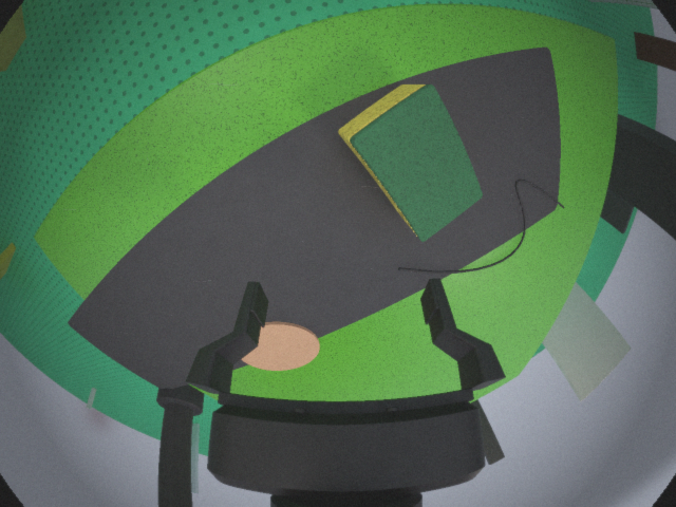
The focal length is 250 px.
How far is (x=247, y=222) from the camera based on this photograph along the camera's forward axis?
0.598 ft

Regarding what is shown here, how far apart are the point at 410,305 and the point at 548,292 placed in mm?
344

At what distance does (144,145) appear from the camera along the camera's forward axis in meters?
0.128

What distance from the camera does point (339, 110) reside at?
147 millimetres

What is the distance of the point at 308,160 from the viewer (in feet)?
0.538

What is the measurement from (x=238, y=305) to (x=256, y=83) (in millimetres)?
194

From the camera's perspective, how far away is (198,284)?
0.206 metres

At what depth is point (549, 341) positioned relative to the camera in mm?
1516

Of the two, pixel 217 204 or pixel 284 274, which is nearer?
pixel 217 204

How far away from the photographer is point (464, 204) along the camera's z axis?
0.161m

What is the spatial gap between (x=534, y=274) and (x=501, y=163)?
0.771ft

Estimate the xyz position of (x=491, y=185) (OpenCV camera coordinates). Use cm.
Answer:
(14.7, -6.5, 20.3)

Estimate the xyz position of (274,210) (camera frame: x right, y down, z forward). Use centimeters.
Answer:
(-4.8, -3.2, 18.1)

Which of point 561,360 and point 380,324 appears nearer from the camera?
point 380,324

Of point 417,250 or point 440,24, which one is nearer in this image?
point 440,24

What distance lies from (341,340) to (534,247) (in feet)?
0.964

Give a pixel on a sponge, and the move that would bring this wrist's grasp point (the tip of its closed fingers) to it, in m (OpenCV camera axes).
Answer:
(415, 157), offset (0.042, -0.076, 0.007)

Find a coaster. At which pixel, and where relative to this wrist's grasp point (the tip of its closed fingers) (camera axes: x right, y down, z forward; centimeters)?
(283, 346), offset (-6.7, 9.0, 14.7)

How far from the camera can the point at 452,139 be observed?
13.1cm
